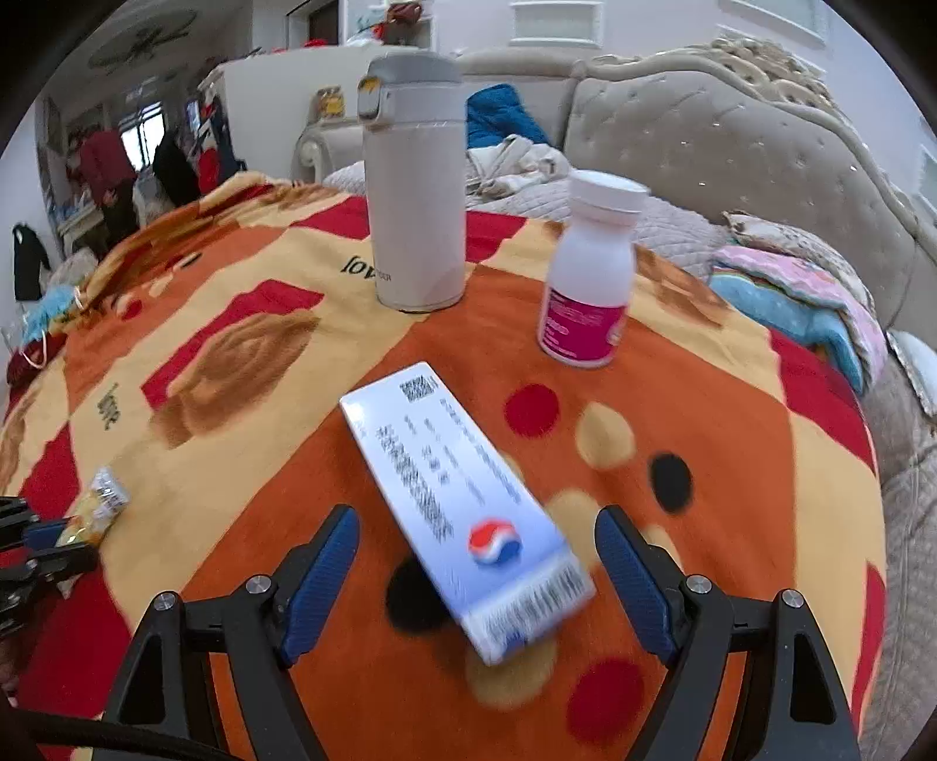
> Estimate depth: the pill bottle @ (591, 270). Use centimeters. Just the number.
16.4
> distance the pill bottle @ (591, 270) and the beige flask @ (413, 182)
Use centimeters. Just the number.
11.1
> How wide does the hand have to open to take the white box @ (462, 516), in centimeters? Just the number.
4.5
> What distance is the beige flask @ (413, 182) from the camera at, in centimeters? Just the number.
17.2
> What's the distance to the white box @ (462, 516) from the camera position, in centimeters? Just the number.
12.1
